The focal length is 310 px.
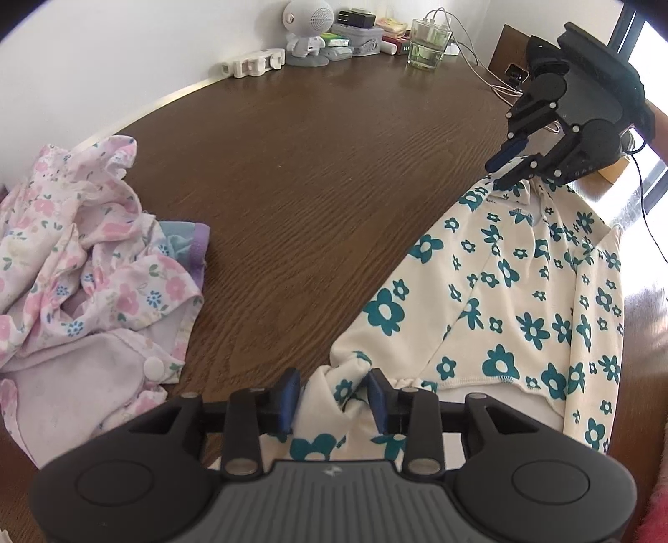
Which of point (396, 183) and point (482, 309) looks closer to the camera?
point (482, 309)

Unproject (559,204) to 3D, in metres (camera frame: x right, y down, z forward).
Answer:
(0.286, -0.124, 0.301)

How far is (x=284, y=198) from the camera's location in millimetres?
247

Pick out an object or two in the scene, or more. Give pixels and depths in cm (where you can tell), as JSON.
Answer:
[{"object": "drinking glass", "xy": [428, 44]}, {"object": "brown desk", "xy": [313, 167], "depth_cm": 27.1}]

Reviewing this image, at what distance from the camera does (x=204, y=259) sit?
0.21 meters

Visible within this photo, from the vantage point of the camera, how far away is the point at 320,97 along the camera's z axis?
350 mm

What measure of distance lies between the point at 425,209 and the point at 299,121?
0.18m

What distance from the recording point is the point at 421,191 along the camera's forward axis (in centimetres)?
27.5

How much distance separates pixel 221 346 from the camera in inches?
7.14

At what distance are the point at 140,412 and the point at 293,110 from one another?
1.160 ft

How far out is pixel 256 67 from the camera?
14.34 inches

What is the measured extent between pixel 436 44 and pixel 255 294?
642 millimetres

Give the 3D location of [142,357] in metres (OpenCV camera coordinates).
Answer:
(-0.107, 0.031, 0.149)

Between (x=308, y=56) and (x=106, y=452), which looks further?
(x=308, y=56)

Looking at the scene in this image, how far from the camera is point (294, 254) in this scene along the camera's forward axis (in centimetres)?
22.1

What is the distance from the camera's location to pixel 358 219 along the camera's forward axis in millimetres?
244

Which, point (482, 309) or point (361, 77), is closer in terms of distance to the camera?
point (482, 309)

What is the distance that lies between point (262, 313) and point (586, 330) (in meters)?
0.27
